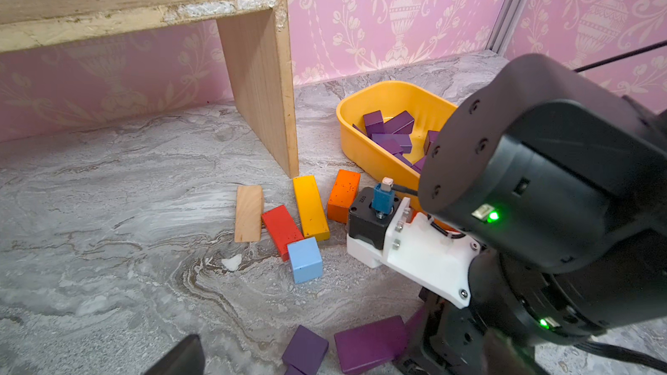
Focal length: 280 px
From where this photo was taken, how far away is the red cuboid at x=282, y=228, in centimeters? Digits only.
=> 32.5
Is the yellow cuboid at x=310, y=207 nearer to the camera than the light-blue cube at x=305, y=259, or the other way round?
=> light-blue cube
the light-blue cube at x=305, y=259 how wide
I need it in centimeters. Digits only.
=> 3.1
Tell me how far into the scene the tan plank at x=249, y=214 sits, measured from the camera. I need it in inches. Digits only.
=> 13.3
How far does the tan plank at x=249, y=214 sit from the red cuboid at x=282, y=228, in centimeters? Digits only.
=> 4.6
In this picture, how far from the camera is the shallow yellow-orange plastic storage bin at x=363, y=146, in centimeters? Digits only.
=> 37.3
